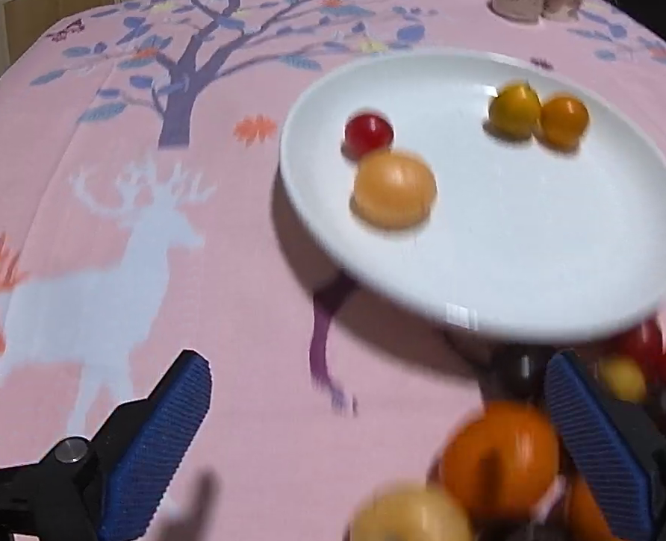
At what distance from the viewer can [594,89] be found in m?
0.370

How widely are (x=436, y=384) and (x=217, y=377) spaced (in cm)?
9.8

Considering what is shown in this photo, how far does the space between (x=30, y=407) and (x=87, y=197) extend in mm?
146

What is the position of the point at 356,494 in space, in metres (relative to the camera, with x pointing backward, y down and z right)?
(-0.168, 0.090, 0.008)

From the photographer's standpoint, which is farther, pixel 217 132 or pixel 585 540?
pixel 217 132

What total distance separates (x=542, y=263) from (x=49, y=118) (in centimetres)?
39.5

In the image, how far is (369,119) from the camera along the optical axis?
0.870 feet

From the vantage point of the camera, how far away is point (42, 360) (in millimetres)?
198

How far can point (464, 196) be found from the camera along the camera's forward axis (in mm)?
263

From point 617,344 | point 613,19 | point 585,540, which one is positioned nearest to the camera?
point 585,540

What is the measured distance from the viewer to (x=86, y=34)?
1.490 ft

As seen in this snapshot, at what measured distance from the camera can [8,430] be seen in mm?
171

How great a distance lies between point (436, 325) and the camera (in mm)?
218

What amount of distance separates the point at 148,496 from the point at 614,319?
188mm

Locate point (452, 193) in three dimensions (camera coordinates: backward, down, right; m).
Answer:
(-0.265, -0.046, 0.071)

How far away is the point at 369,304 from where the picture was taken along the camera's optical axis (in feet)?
0.741

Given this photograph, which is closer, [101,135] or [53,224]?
[53,224]

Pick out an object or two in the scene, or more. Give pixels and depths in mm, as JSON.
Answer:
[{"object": "red tomato", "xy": [368, 133], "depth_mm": 264}]
